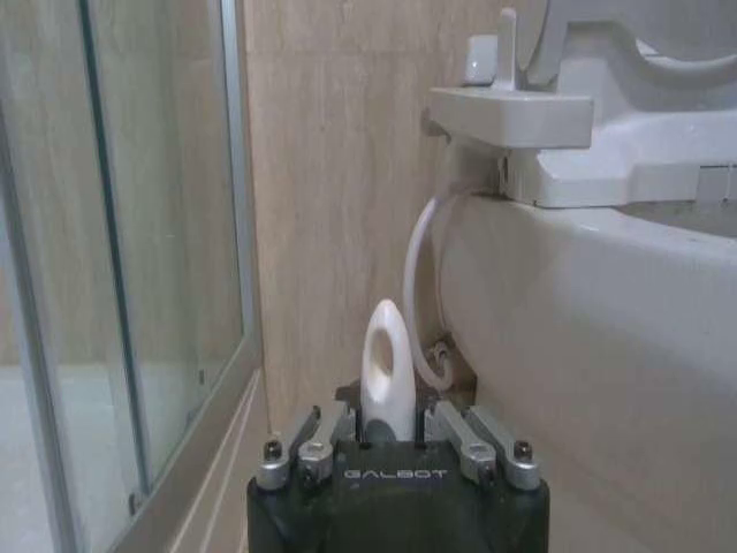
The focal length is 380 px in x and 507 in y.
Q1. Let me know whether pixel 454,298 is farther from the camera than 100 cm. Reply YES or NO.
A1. NO.

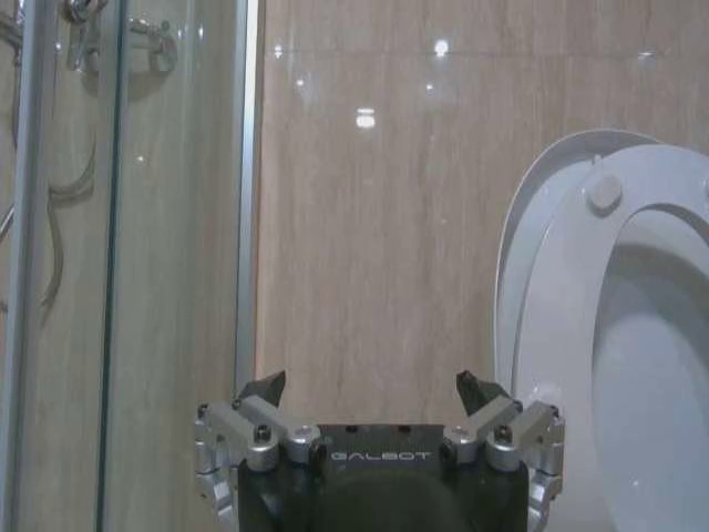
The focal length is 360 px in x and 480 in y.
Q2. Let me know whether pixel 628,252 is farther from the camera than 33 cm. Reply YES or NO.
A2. YES.

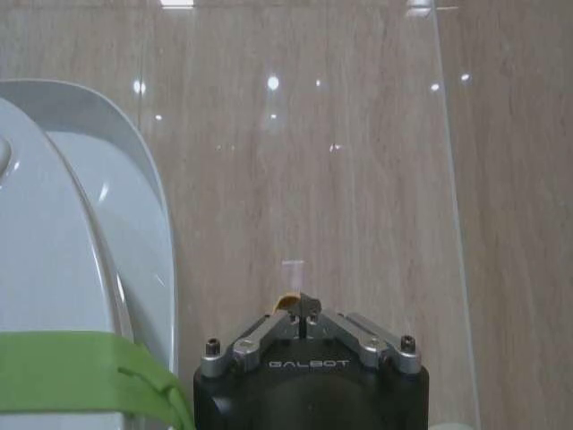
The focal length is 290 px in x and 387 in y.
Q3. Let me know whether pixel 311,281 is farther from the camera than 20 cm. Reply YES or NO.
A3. YES.

